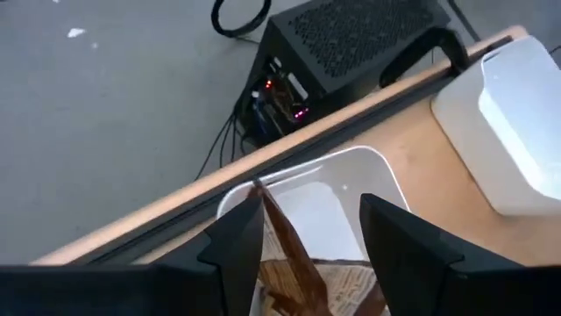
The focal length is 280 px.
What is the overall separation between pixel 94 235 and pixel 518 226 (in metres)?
0.457

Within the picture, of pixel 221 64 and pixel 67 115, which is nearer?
pixel 67 115

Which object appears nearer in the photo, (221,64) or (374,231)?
(374,231)

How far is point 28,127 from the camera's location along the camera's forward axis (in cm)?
96.0

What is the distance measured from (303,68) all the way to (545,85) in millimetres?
458

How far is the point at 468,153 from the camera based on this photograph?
35.0cm

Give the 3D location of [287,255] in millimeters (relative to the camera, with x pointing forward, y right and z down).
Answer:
(153, 3, 51)

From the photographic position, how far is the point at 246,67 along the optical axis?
128.6 centimetres

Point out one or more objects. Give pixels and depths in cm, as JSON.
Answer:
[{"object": "black box", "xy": [351, 44], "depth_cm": 73.9}]

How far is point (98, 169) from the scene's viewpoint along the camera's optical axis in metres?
0.988

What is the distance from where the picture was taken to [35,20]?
1065 millimetres

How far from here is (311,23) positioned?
0.718m

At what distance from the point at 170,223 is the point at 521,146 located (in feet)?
1.502

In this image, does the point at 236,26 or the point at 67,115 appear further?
the point at 236,26

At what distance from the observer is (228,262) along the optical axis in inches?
2.55

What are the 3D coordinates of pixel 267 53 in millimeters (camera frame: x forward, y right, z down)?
(782, -41, -298)

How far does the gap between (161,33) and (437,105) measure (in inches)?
47.39

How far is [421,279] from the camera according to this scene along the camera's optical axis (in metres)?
0.066
